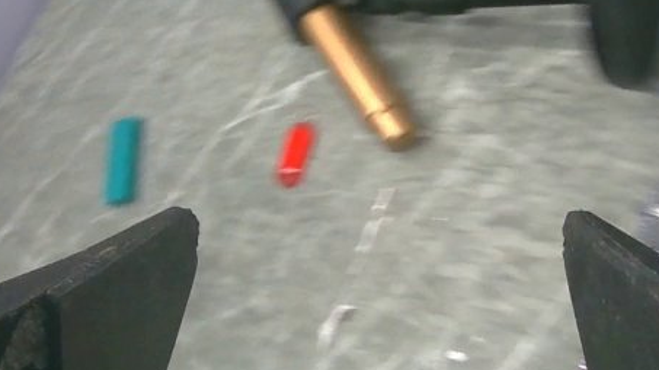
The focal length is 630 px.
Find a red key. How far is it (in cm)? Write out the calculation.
Location: (300, 137)
Edge pixels: (284, 185), (304, 122)
Size in the image = sqrt((304 - 284)^2 + (185 - 122)^2) = 66 px
Physical size ≈ 4.8 cm
Distance from the camera = focal length * physical size / size in the image = 630 * 4.8 / 66 = 45.8 cm
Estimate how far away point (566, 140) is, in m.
0.375
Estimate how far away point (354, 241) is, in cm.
41.4
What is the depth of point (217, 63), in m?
0.535
